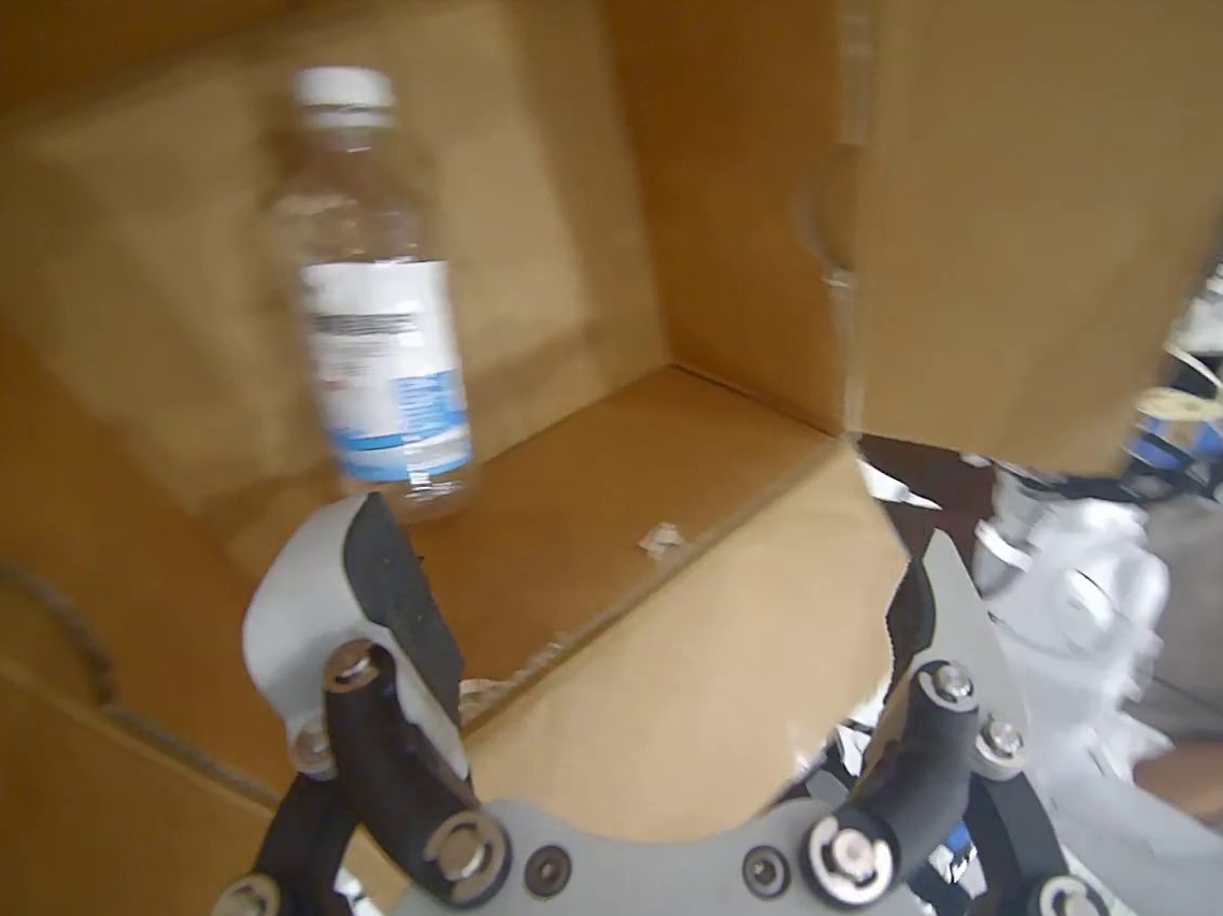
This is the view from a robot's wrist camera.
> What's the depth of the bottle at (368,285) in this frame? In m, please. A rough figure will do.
about 0.20 m
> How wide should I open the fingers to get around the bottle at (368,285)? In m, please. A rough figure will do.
about 0.06 m
